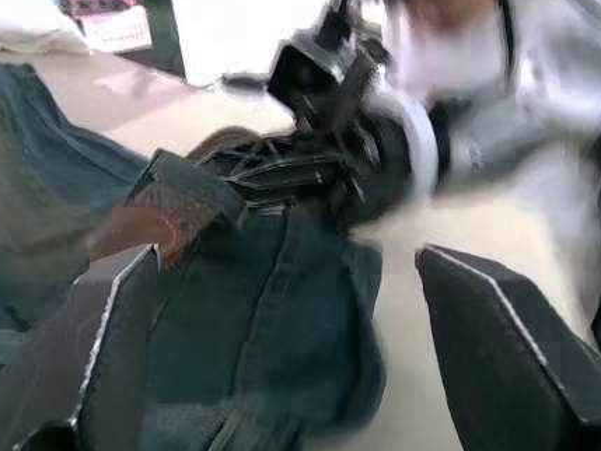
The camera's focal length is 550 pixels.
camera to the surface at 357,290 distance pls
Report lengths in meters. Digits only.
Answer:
0.266
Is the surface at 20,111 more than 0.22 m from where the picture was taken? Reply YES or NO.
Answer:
YES
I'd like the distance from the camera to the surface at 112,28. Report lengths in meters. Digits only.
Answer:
0.988
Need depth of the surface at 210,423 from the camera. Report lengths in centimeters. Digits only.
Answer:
18.2
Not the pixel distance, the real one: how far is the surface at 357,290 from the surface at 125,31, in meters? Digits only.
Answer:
0.933
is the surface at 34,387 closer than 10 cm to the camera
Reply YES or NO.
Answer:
YES
